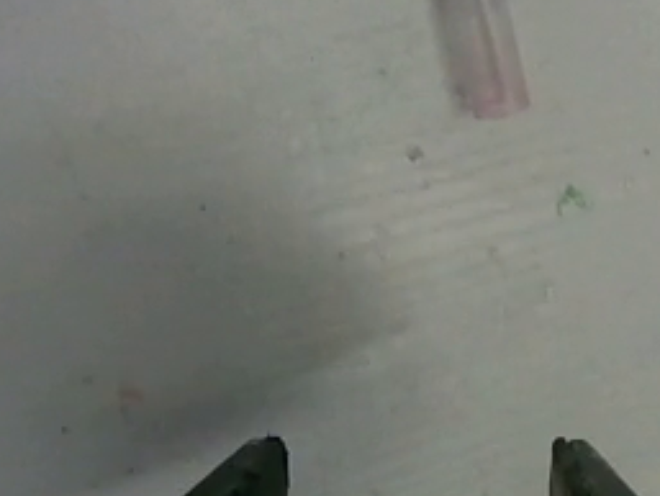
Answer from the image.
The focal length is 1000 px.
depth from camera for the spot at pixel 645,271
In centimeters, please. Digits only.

19.3

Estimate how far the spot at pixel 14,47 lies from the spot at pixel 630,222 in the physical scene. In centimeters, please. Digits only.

11.1

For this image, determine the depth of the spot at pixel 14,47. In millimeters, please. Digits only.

151

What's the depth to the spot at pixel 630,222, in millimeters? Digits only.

189

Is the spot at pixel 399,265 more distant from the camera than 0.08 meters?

yes

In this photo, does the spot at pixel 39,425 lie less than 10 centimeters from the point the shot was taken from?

no

